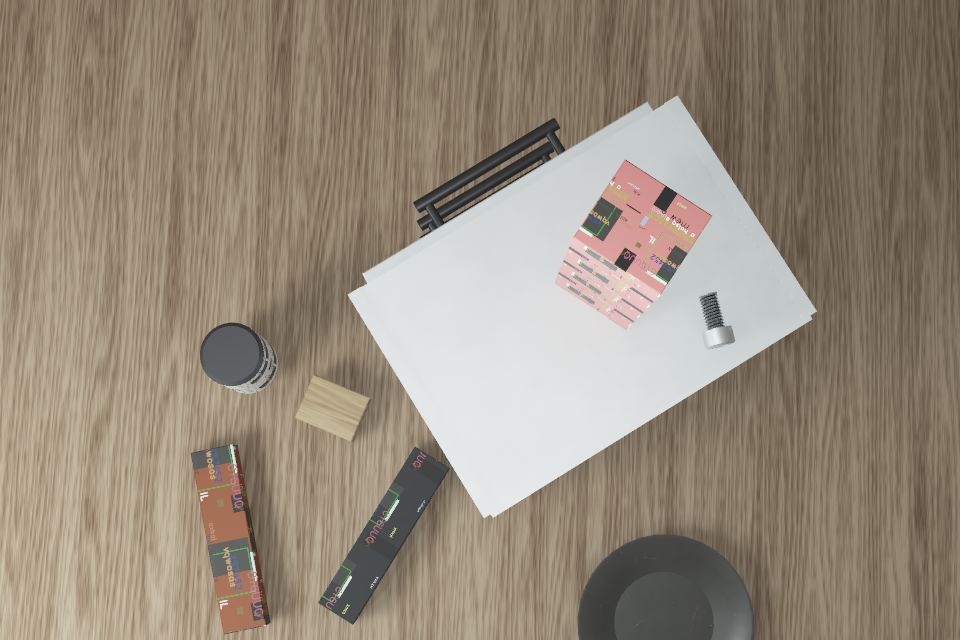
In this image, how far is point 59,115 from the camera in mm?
1644

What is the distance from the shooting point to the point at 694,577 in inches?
62.31

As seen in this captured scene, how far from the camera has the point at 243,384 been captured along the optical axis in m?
1.497

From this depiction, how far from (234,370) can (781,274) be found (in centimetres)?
59.1

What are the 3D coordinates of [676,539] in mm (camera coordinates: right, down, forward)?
(213, 238, 1575)

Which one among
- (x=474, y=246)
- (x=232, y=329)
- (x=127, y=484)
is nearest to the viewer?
(x=474, y=246)

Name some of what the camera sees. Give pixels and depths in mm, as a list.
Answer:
- block [333,408]: 1573 mm
- can [238,358]: 1490 mm

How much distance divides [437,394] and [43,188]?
683mm

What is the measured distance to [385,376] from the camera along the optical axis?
1612 millimetres

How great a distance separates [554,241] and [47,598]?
757mm

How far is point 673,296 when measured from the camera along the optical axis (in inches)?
46.57

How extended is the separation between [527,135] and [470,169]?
5.7 cm

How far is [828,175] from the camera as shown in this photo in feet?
5.388

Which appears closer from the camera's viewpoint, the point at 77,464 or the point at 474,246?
the point at 474,246

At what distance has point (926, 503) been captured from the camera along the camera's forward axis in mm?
1600

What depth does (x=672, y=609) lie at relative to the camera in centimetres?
158.0

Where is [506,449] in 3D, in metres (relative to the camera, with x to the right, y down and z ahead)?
(0.021, 0.104, 1.167)

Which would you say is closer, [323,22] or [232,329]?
[232,329]
